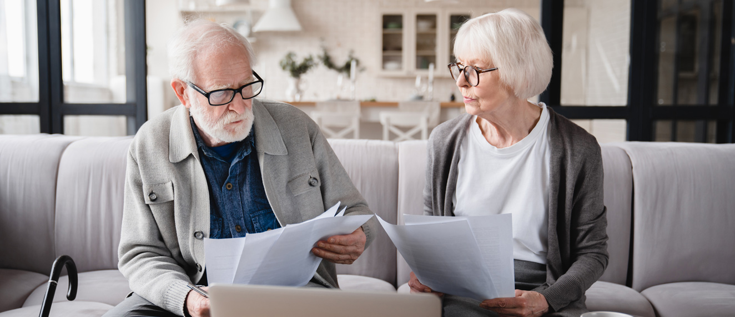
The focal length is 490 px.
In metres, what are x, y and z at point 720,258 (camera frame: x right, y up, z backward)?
(1.18, -0.34, -1.63)

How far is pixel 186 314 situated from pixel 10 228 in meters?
1.13

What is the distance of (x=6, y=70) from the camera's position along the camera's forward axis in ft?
10.9

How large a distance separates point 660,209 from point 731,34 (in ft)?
4.11

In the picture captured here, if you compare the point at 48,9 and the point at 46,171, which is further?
the point at 48,9

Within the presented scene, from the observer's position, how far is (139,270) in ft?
3.74

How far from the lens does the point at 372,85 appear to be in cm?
751

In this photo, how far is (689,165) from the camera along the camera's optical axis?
168 cm

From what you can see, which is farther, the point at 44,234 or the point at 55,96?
the point at 55,96

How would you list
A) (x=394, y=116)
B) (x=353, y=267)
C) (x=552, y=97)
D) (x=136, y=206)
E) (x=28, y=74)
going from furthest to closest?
(x=394, y=116) → (x=28, y=74) → (x=552, y=97) → (x=353, y=267) → (x=136, y=206)

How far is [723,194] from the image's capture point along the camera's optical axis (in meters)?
1.64

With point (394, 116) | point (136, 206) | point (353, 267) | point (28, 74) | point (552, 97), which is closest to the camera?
point (136, 206)

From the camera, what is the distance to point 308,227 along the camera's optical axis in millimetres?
911

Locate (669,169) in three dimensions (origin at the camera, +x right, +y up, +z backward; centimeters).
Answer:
(104, -4, -168)

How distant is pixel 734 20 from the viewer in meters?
2.29

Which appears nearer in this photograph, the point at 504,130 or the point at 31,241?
the point at 504,130

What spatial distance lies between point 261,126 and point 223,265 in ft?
1.48

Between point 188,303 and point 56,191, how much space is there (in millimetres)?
1067

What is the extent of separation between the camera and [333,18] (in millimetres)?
7406

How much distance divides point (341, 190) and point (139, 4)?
5.72 feet

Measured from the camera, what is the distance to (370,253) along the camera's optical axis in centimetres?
171

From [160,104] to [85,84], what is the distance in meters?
2.70

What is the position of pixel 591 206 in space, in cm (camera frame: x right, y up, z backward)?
(55, -12, -120)
